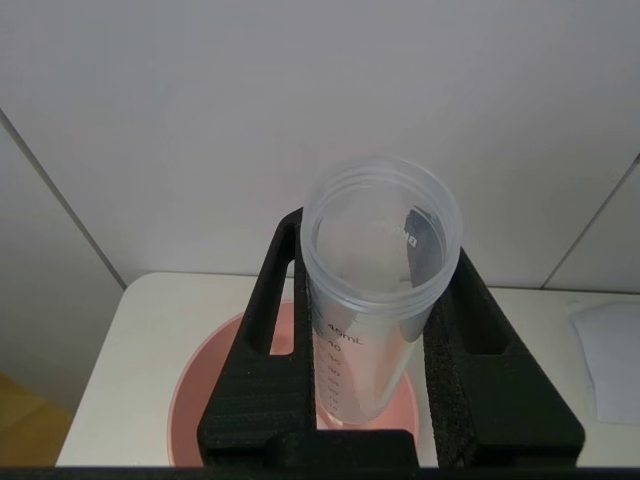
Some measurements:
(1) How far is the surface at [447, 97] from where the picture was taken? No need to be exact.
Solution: Roughly 24 cm.
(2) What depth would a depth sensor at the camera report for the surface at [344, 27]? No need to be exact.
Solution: Roughly 21 cm.
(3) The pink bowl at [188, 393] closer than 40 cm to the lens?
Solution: Yes.
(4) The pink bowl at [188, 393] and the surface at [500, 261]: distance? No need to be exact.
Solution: Roughly 27 cm.
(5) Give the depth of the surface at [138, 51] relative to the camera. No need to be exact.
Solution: Roughly 23 cm.
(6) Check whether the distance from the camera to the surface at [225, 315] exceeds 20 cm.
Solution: Yes.
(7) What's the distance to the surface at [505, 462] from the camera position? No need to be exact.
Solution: Roughly 6 cm.
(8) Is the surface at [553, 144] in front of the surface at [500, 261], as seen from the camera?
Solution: Yes.
